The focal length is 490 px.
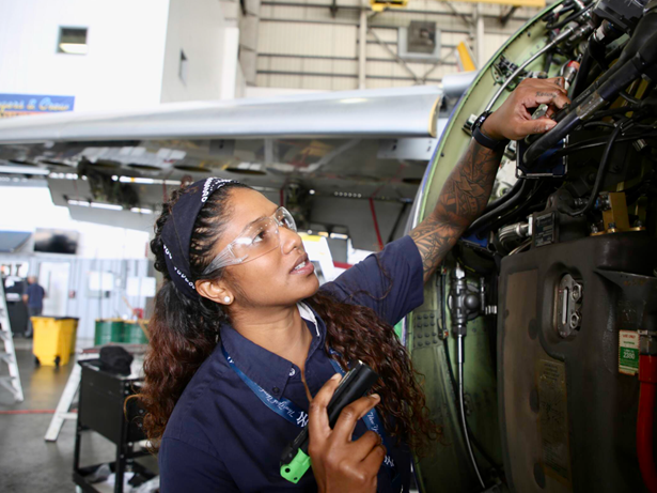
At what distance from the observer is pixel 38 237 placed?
38.3 feet

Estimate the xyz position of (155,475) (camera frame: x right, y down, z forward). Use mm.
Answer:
(-1064, 1407, 3032)

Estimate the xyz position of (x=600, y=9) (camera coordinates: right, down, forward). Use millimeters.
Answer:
(509, -444, 894)

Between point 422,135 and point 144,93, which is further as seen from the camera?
point 144,93

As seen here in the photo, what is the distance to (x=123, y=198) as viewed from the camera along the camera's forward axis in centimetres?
488

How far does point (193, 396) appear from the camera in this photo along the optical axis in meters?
0.99

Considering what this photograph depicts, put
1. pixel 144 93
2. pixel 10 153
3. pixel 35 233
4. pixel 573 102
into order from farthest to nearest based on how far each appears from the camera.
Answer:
pixel 35 233 > pixel 144 93 > pixel 10 153 > pixel 573 102

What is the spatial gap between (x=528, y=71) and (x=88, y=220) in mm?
4545

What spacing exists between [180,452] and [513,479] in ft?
2.39

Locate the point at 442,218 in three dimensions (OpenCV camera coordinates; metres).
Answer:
(0.33, -0.08, 1.41)

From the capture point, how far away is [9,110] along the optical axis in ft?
22.0

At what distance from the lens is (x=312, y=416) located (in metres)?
0.77

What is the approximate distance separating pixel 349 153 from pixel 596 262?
2.57 metres

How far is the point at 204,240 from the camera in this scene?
1.05m

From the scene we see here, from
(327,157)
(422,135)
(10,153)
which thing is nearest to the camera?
(422,135)

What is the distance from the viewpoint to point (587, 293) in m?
0.84

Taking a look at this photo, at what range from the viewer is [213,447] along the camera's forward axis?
918 mm

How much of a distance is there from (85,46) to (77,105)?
0.81m

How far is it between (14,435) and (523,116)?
437 centimetres

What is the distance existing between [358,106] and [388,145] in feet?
0.97

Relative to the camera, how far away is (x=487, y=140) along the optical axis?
3.93 feet

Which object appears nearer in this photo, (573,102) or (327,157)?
(573,102)
